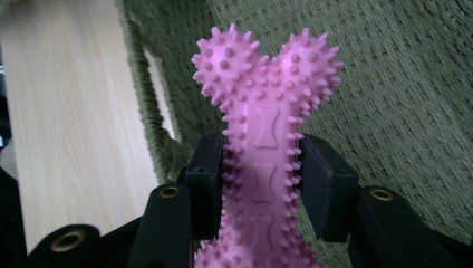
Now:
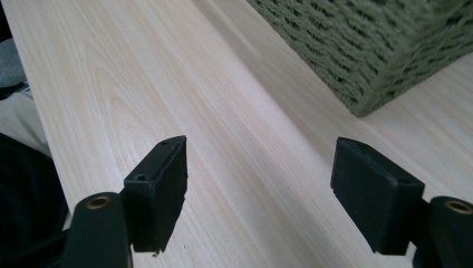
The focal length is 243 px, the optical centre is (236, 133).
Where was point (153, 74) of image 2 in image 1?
[112, 205]
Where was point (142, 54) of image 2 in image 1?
[107, 179]
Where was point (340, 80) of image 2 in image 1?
out of view
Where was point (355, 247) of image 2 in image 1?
out of view
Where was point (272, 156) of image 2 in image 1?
out of view
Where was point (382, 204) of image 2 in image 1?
on the gripper
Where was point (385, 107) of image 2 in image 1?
out of view
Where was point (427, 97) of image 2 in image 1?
out of view
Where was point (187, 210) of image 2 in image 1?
out of view
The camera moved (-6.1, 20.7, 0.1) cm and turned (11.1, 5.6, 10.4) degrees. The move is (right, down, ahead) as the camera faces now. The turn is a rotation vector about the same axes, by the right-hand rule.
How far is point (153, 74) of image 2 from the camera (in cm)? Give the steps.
In image 1: (112, 205)
Lens distortion: small
Without the rotation = (112, 205) rotated by (-11.1, -5.6, -10.4) degrees = (89, 294)
Shift in y = 294 − 74 = 220 px
Pixels from centre = 294 − 133 = 161 px
Depth = (focal length × move down − pixels from centre × move ahead) ÷ shift = (243 × 20.7 − 161 × 0.1) ÷ 220 = (5030.1 − 16.1) ÷ 220 = 5014 ÷ 220 = 22.8 cm
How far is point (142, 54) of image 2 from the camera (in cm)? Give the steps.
In image 1: (107, 179)
Lens distortion: small
Without the rotation = (107, 179) rotated by (-11.1, -5.6, -10.4) degrees = (81, 263)
Shift in y = 263 − 54 = 209 px
Pixels from centre = 263 − 133 = 130 px
Depth = (focal length × move down − pixels from centre × move ahead) ÷ shift = (243 × 20.7 − 130 × 0.1) ÷ 209 = (5030.1 − 13) ÷ 209 = 5017.1 ÷ 209 = 24.0 cm
